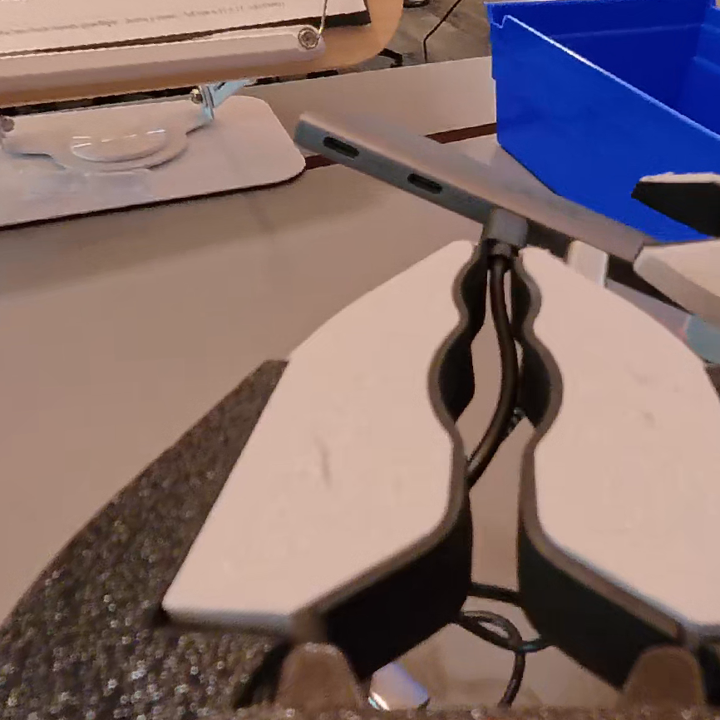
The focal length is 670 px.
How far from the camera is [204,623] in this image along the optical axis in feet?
0.227

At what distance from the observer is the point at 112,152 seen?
485 mm

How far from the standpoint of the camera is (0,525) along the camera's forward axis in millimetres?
278

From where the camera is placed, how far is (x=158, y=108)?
0.555m

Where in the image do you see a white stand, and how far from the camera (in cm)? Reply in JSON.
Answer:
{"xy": [104, 149], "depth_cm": 48.9}

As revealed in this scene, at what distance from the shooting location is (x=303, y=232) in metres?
0.421

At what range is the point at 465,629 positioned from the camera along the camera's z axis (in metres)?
0.227

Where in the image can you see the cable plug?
[502, 229]
